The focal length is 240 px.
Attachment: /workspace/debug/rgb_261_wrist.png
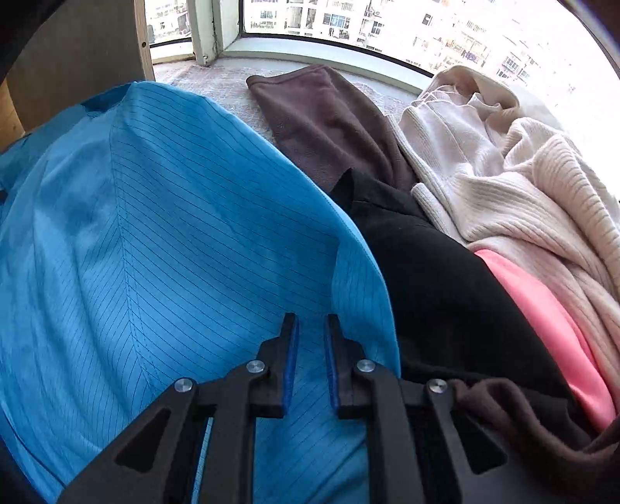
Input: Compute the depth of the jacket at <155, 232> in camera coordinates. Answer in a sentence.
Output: I'd say 5.2 inches.
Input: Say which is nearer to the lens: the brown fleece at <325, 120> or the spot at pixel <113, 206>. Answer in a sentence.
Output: The spot at pixel <113, 206> is closer.
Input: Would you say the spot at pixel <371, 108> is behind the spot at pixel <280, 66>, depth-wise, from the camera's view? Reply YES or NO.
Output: NO.
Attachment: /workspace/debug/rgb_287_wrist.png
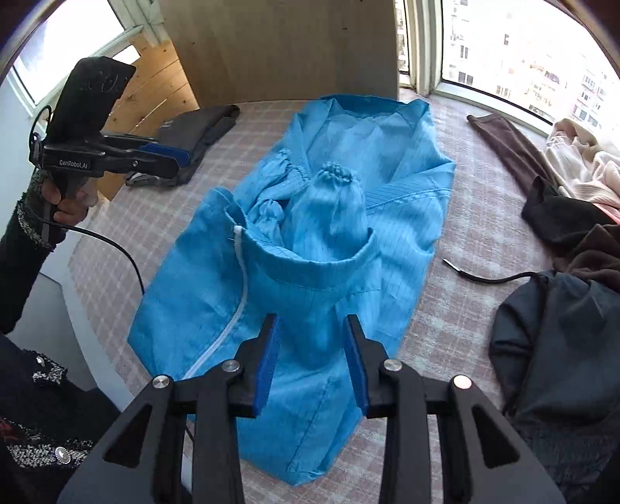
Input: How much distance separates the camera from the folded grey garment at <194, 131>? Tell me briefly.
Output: Estimated at 16.0 inches.
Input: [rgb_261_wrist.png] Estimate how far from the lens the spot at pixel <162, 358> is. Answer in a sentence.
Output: The depth is 4.6 inches.
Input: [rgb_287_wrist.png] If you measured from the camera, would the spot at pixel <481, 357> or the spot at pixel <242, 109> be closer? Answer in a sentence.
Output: I'd say the spot at pixel <481, 357>.
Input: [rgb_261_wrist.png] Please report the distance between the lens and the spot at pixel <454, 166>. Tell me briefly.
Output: About 6.8 inches from the camera.
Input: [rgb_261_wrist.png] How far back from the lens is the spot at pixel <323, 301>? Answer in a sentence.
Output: It's roughly 5.3 inches from the lens.
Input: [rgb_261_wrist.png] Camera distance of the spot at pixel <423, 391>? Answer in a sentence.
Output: It's about 2.7 inches away.
